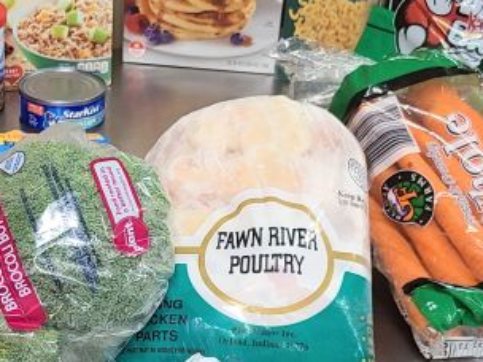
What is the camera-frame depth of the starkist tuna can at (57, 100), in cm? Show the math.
Edge pixels: (19, 100), (106, 100)
True size across the line of sight ≈ 10.9 cm
Size in the image = 106 - 19 = 87 px
Focal length ≈ 1010 px
Depth = focal length · true size / size in the image = 1010 · 10.9 / 87 = 126.5 cm
